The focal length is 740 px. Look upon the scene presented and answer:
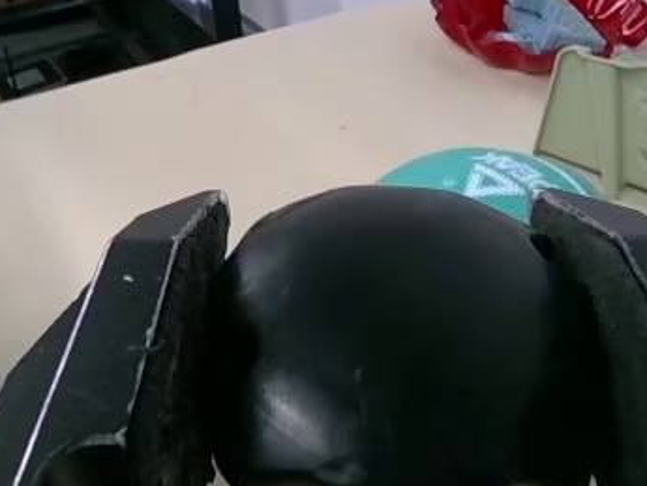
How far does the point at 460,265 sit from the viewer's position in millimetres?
79

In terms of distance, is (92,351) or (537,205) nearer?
(92,351)

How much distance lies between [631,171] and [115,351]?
0.54 m

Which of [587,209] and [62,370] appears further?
[587,209]

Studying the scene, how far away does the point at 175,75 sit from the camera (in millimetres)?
782

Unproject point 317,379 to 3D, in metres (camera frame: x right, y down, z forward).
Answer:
(-0.001, 0.013, 0.072)

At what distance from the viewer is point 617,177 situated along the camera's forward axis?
0.54m

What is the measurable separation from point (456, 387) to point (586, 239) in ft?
0.08

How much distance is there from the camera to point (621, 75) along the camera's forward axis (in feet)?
1.68

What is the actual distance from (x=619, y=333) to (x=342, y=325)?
1.09 inches

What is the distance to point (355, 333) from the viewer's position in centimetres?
7.3

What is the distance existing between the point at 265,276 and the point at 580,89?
510 millimetres

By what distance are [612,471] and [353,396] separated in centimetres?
2.9

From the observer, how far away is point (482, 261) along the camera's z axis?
8.0 cm

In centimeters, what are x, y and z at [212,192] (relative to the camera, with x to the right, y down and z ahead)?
(-1.5, -0.7, 9.6)

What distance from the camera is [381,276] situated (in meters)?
0.08

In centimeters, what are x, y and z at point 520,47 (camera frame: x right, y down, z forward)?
(20.1, -19.9, 73.5)

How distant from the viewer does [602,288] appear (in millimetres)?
78

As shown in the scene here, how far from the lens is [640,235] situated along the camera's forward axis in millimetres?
76

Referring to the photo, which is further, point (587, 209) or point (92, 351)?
point (587, 209)
